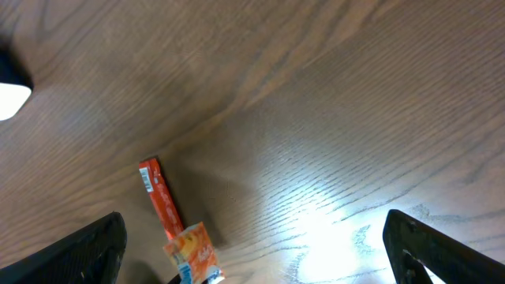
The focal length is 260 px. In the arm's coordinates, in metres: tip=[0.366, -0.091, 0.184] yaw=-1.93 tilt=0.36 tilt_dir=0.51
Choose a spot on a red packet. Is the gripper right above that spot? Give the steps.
Red packet: pixel (156, 188)
Spot straight below the gripper: (300, 139)
Error right in the image ≈ -0.185 m
Error up in the image ≈ -0.075 m
Image right, in the arm's axes = (cos(yaw), sin(yaw)) = (cos(-1.93), sin(-1.93)) = (-0.352, -0.936)
Image up, in the arm's axes = (-sin(yaw), cos(yaw)) = (0.936, -0.352)
Move = error right · image right + error up · image up = -0.185 · (-0.352, -0.936) + (-0.075) · (0.936, -0.352) = (-0.005, 0.200) m
Target = tip + move = (0.366, -0.091) + (-0.005, 0.200) = (0.361, 0.109) m
Distance to move = √((-0.005)² + 0.200²) = 0.200 m
Lined up (within 0.02 m)? 0.200 ≥ 0.02, so no
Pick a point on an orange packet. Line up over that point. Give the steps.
Orange packet: pixel (190, 252)
Spot straight below the gripper: (300, 139)
Error right in the image ≈ -0.110 m
Error up in the image ≈ -0.122 m
Image right, in the arm's axes = (cos(yaw), sin(yaw)) = (cos(-1.93), sin(-1.93)) = (-0.352, -0.936)
Image up, in the arm's axes = (-sin(yaw), cos(yaw)) = (0.936, -0.352)
Move = error right · image right + error up · image up = -0.110 · (-0.352, -0.936) + (-0.122) · (0.936, -0.352) = (-0.075, 0.146) m
Target = tip + move = (0.366, -0.091) + (-0.075, 0.146) = (0.291, 0.055) m
Distance to move = √((-0.075)² + 0.146²) = 0.164 m
Lined up to begin with (within 0.02 m)? 0.164 ≥ 0.02, so no
